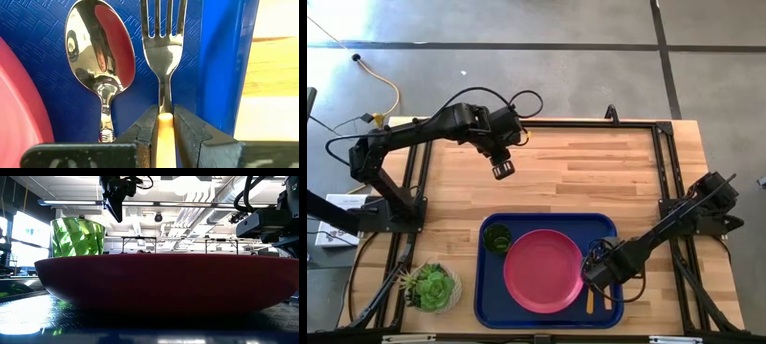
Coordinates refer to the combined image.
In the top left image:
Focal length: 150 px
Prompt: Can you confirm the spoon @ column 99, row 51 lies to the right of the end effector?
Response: no

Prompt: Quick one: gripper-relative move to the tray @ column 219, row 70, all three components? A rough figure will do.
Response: 3 cm right; 3 cm up; 0 cm back

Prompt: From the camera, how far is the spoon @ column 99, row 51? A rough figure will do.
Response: 10 cm

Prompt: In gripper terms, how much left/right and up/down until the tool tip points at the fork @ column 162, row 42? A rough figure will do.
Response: 0 cm left; 5 cm up

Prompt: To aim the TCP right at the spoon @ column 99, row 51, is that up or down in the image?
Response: up

